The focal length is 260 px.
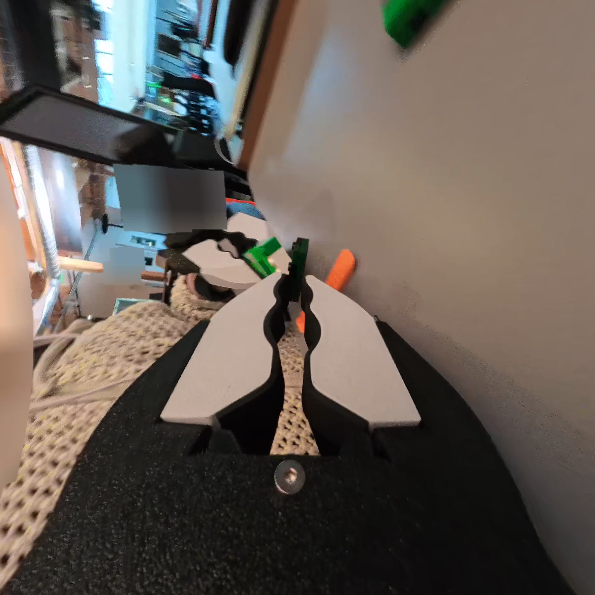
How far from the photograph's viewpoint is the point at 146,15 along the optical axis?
4228mm

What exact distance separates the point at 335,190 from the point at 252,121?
29.2cm

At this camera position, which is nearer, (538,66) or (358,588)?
(358,588)

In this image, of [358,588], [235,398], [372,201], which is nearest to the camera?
[358,588]

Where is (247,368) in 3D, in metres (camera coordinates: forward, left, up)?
(0.076, 0.015, -0.021)

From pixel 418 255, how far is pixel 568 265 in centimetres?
5.5

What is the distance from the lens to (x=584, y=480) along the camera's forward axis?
0.075m

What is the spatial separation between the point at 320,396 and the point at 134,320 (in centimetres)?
25.1

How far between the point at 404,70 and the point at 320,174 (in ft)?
0.292

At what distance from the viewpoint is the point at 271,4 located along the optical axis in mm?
335

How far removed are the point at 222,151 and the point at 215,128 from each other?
162.39 inches

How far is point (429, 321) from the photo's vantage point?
4.82 inches

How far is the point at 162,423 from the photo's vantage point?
0.061 meters

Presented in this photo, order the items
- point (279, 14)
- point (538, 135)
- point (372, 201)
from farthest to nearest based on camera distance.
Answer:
point (279, 14), point (372, 201), point (538, 135)

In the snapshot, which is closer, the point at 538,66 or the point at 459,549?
the point at 459,549

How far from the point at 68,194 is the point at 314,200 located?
19.377ft

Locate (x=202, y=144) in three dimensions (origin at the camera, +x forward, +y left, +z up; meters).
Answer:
(0.707, 0.263, 0.418)

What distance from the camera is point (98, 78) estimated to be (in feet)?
14.830

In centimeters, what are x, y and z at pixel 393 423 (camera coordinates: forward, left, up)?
(6.3, -2.3, -3.1)

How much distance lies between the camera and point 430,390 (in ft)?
0.233

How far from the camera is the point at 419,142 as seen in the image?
5.44 inches

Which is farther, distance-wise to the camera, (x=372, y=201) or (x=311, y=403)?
(x=372, y=201)

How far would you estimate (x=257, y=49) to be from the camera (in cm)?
35.7
